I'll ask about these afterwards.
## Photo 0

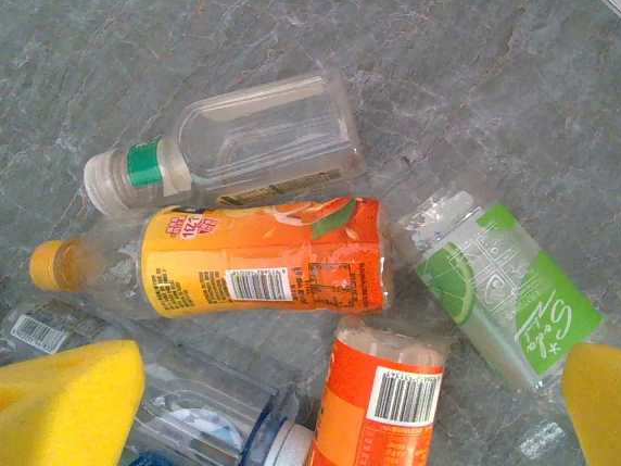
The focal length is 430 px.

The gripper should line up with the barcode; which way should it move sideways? Right.
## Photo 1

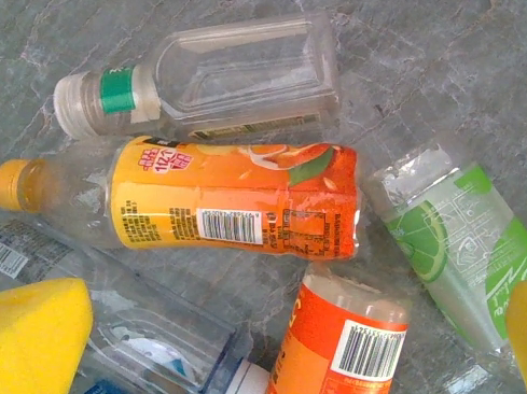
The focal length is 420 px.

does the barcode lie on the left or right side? Left.
